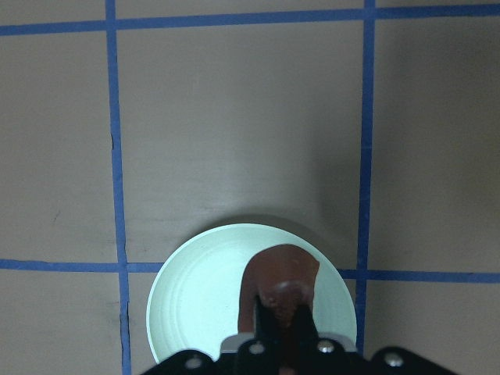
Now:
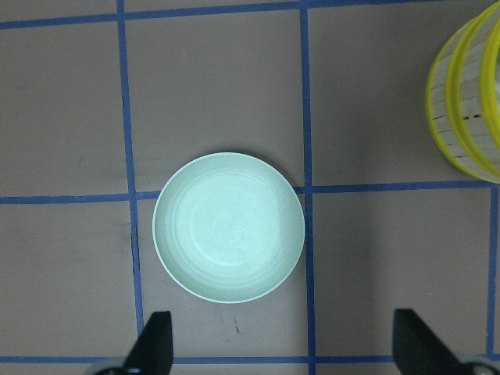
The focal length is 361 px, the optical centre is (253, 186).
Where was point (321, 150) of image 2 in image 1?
[383, 221]
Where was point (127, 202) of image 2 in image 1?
[116, 275]
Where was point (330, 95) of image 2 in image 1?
[401, 146]
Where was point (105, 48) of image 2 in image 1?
[89, 68]
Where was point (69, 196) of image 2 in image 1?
[41, 262]
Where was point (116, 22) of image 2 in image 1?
[104, 32]
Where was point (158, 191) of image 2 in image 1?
[157, 264]
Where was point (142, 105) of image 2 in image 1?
[138, 147]
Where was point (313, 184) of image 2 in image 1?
[369, 268]
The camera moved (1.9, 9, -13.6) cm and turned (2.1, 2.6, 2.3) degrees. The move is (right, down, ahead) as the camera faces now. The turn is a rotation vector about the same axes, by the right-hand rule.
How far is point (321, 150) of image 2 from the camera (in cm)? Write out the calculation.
Match in image 1: (383, 221)
Lens distortion: small
With the camera's turn undone = (383, 221) rotated by (-2.1, -2.6, -2.3) degrees = (367, 229)
Disparity in y = 229 - 150 = 79 px
Pixels from centre = 229 - 186 = 43 px
Depth = (focal length × move down - pixels from centre × move ahead) / disparity = (361 × 9 - 43 × (-13.6)) / 79 = (3249 - (-584.8)) / 79 = 3833.8 / 79 = 48.5 cm
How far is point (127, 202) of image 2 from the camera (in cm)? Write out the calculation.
Match in image 1: (116, 275)
Lens distortion: small
With the camera's turn undone = (116, 275) rotated by (-2.1, -2.6, -2.3) degrees = (99, 297)
Disparity in y = 297 - 202 = 95 px
Pixels from centre = 297 - 186 = 111 px
Depth = (focal length × move down - pixels from centre × move ahead) / disparity = (361 × 9 - 111 × (-13.6)) / 95 = (3249 - (-1509.6)) / 95 = 4758.6 / 95 = 50.1 cm
